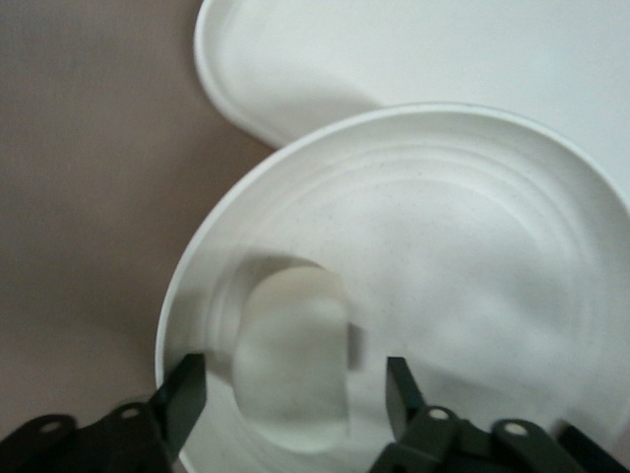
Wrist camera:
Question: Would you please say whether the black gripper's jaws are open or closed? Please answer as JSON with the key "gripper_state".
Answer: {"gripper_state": "open"}

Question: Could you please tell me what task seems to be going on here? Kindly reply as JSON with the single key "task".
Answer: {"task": "grasping or placing a pale, rounded object on a white plate"}

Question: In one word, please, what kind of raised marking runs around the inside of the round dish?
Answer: Rings

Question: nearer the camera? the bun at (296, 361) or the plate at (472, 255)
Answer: the bun

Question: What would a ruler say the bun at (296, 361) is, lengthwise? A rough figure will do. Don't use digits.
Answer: three inches

